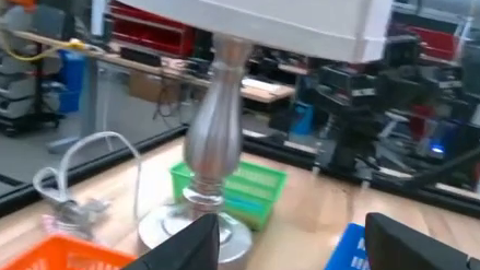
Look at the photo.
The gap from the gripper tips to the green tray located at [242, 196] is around 14.6 in.
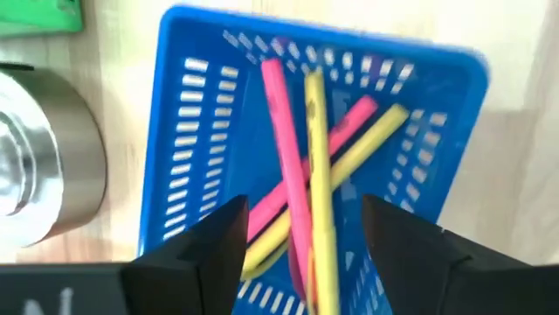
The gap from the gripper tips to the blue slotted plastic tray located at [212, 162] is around 2.8 in.
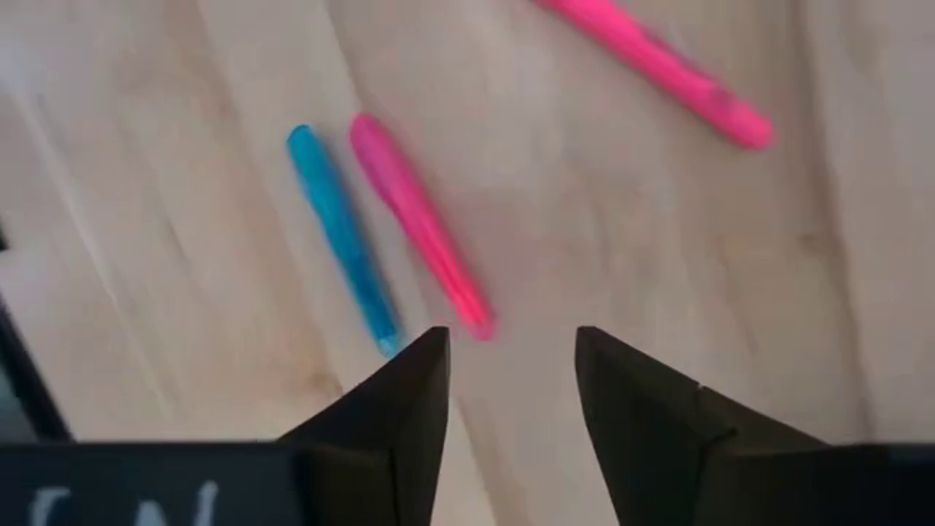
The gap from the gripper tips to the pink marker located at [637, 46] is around 3.8 in.
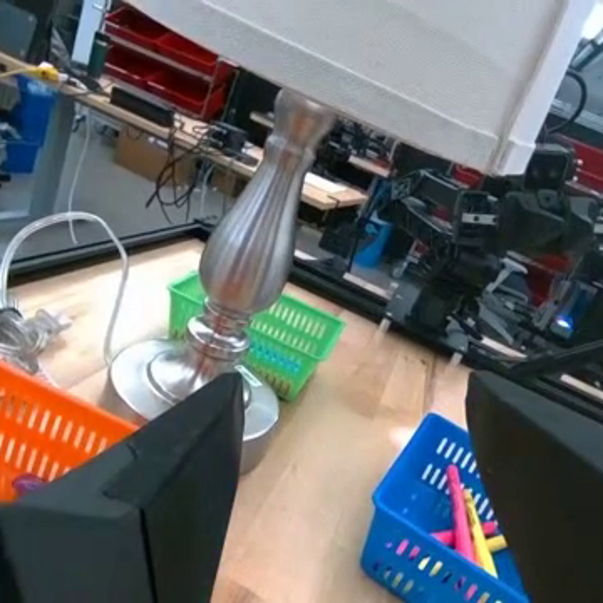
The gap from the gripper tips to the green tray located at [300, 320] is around 17.7 in.
